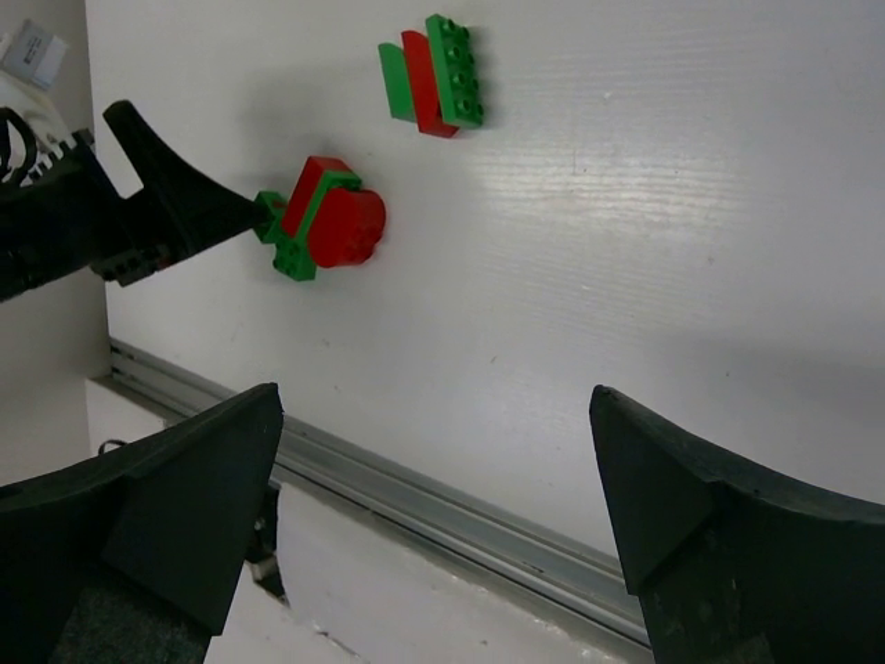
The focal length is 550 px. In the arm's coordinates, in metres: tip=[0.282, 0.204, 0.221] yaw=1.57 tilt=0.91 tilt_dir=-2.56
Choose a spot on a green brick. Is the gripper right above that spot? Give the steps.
Green brick: pixel (462, 109)
Spot straight below the gripper: (648, 318)
Gap right in the image ≈ -0.107 m
Gap up in the image ≈ 0.122 m
Image right, in the arm's axes = (cos(yaw), sin(yaw)) = (cos(1.57), sin(1.57)) = (0.001, 1.000)
Image up, in the arm's axes = (-sin(yaw), cos(yaw)) = (-1.000, 0.001)
Move = gap right × image right + gap up × image up = -0.107 × (0.001, 1.000) + 0.122 × (-1.000, 0.001) = (-0.122, -0.107) m
New position = tip + move = (0.282, 0.204) + (-0.122, -0.107) = (0.160, 0.097) m
Length of the move = √((-0.122)² + (-0.107)²) = 0.162 m
Lined up (within 0.02 m)? 0.162 ≥ 0.02, so no
